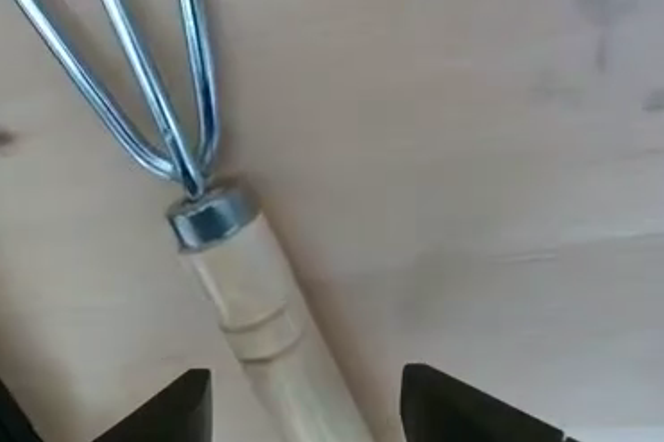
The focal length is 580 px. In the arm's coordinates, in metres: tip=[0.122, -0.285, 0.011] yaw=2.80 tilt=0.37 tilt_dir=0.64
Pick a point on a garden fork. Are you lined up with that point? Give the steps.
Garden fork: at (271, 378)
Going straight down, the gripper lands at: (302, 380)
Error right in the image ≈ -0.005 m
Error up in the image ≈ 0.000 m
Image right, in the arm's axes = (cos(yaw), sin(yaw)) = (cos(2.80), sin(2.80)) = (-0.942, 0.335)
Image up, in the arm's axes = (-sin(yaw), cos(yaw)) = (-0.335, -0.942)
Move = error right × image right + error up × image up = -0.005 × (-0.942, 0.335) + 0.000 × (-0.335, -0.942) = (0.005, -0.002) m
Target = tip + move = (0.122, -0.285) + (0.005, -0.002) = (0.127, -0.287) m
Length of the move = √(0.005² + (-0.002)²) = 0.005 m
Lined up (within 0.02 m)? 0.005 < 0.02, so yes
